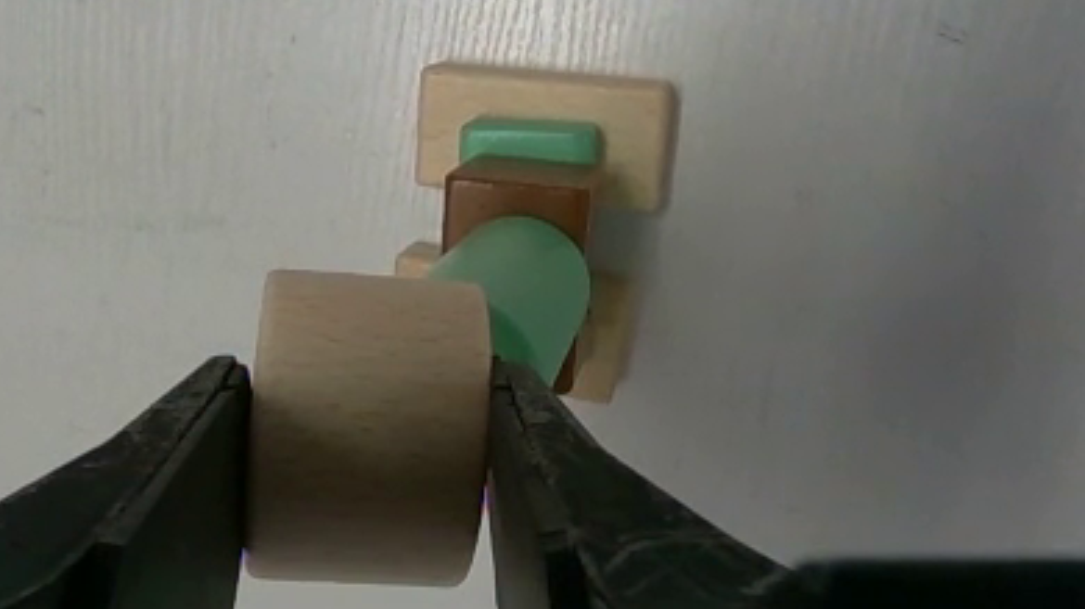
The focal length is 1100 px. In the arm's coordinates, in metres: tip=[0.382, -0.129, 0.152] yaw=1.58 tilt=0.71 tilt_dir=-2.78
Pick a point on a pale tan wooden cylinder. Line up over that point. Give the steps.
Pale tan wooden cylinder: pixel (368, 421)
Where the gripper would land: (368, 386)
Gap right in the picture: about 0.006 m
Gap up in the picture: about 0.002 m
Picture right, in the arm's axes = (cos(yaw), sin(yaw)) = (cos(1.58), sin(1.58)) = (-0.009, 1.000)
Picture up, in the arm's axes = (-sin(yaw), cos(yaw)) = (-1.000, -0.009)
Move = gap right * picture right + gap up * picture up = 0.006 * (-0.009, 1.000) + 0.002 * (-1.000, -0.009) = (-0.002, 0.006) m
Goal = tip + move = (0.382, -0.129) + (-0.002, 0.006) = (0.380, -0.123) m
Distance to move = sqrt((-0.002)^2 + 0.006^2) = 0.006 m
Already lined up (within 0.02 m)? 0.006 < 0.02, so yes
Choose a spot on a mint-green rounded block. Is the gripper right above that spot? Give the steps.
Mint-green rounded block: pixel (529, 273)
Where the gripper would land: (368, 386)
Gap right in the picture: about 0.011 m
Gap up in the picture: about 0.003 m
Picture right, in the arm's axes = (cos(yaw), sin(yaw)) = (cos(1.58), sin(1.58)) = (-0.009, 1.000)
Picture up, in the arm's axes = (-sin(yaw), cos(yaw)) = (-1.000, -0.009)
Move = gap right * picture right + gap up * picture up = 0.011 * (-0.009, 1.000) + 0.003 * (-1.000, -0.009) = (-0.003, 0.011) m
Goal = tip + move = (0.382, -0.129) + (-0.003, 0.011) = (0.379, -0.118) m
Distance to move = sqrt((-0.003)^2 + 0.011^2) = 0.011 m
Lined up (within 0.02 m)? 0.011 < 0.02, so yes
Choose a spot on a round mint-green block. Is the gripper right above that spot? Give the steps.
Round mint-green block: pixel (513, 140)
Where the gripper would land: (368, 386)
Gap right in the picture: about -0.004 m
Gap up in the picture: about 0.021 m
Picture right, in the arm's axes = (cos(yaw), sin(yaw)) = (cos(1.58), sin(1.58)) = (-0.009, 1.000)
Picture up, in the arm's axes = (-sin(yaw), cos(yaw)) = (-1.000, -0.009)
Move = gap right * picture right + gap up * picture up = -0.004 * (-0.009, 1.000) + 0.021 * (-1.000, -0.009) = (-0.021, -0.004) m
Goal = tip + move = (0.382, -0.129) + (-0.021, -0.004) = (0.361, -0.133) m
Distance to move = sqrt((-0.021)^2 + (-0.004)^2) = 0.021 m
Lined up (within 0.02 m)? 0.021 >= 0.02, so no
